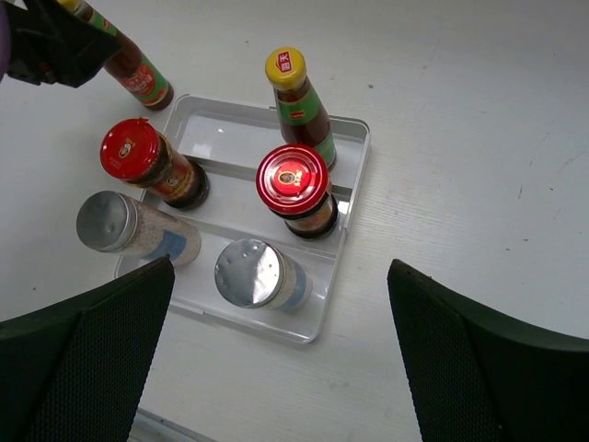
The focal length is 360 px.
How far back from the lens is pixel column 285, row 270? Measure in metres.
about 0.305 m
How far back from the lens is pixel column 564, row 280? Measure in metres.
about 0.381 m
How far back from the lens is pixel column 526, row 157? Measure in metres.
about 0.421 m
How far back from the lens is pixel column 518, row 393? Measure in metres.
about 0.063 m
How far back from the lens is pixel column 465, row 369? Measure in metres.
about 0.083 m
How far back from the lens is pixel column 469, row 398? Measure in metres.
about 0.080 m
